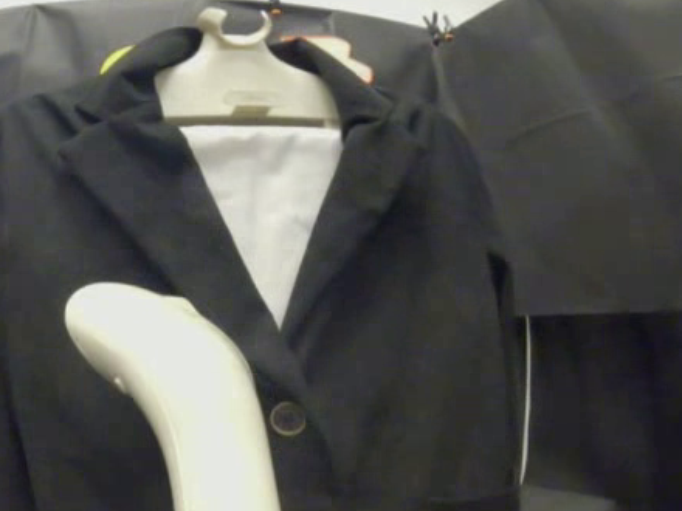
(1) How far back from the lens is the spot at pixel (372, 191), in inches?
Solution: about 13.0 inches
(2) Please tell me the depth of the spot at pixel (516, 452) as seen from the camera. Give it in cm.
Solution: about 34.7 centimetres
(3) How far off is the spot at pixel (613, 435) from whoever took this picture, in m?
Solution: about 0.729 metres
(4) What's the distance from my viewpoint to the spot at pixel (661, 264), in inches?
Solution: about 23.8 inches
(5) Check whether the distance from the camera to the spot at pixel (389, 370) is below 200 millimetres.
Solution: no
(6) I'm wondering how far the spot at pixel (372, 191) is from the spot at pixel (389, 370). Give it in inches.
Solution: about 5.3 inches
